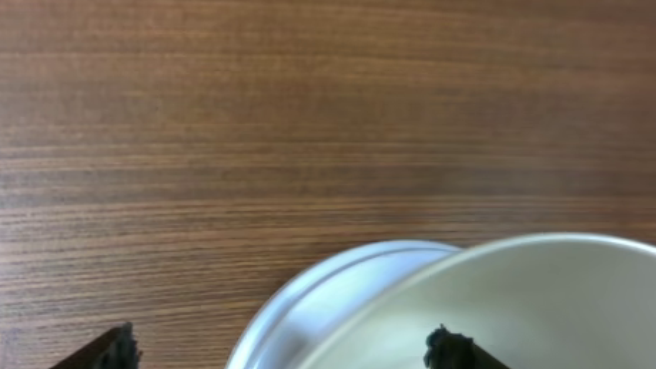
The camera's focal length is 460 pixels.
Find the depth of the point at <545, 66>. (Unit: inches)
9.5
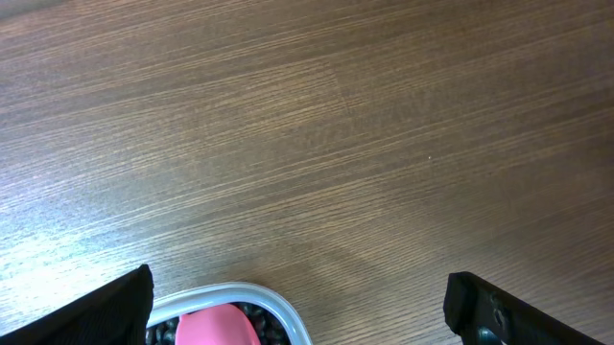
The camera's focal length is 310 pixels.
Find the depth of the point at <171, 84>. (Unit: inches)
11.2
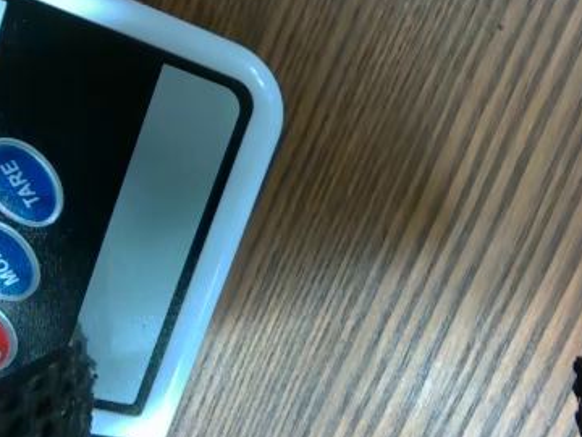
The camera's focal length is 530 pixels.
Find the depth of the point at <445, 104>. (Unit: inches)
4.5
